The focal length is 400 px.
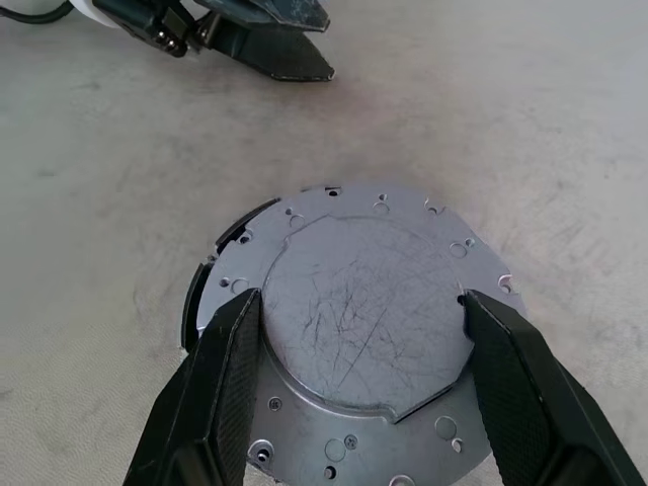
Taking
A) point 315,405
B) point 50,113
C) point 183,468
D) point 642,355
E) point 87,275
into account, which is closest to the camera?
point 183,468

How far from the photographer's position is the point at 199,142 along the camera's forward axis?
0.659 ft

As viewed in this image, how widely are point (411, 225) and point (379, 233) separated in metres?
0.011

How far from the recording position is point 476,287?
10.9 centimetres

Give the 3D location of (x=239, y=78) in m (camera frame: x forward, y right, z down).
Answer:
(0.221, -0.043, -0.091)

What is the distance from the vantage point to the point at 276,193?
0.181 metres

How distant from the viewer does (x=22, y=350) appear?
15.2 cm

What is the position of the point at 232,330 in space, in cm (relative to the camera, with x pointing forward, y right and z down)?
(8.4, -1.8, 1.8)

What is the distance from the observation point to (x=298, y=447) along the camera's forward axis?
0.089 meters

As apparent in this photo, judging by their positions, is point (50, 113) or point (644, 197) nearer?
point (644, 197)

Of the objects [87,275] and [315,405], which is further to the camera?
[87,275]

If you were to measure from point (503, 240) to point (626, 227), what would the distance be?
0.170 feet

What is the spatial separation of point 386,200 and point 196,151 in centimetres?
11.5

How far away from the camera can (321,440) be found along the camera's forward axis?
0.089 meters

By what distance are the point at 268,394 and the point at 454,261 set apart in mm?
62

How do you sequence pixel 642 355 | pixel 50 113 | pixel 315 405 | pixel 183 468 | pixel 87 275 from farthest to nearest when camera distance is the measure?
1. pixel 50 113
2. pixel 87 275
3. pixel 642 355
4. pixel 315 405
5. pixel 183 468

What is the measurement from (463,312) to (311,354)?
4.0 cm

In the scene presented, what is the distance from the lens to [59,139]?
0.696 ft

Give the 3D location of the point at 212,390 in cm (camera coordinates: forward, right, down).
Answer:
(6.8, -1.8, 2.5)

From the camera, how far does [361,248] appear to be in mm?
113

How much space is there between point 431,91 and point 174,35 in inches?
5.42

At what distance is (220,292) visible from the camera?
110 millimetres

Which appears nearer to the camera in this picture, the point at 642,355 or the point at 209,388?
the point at 209,388
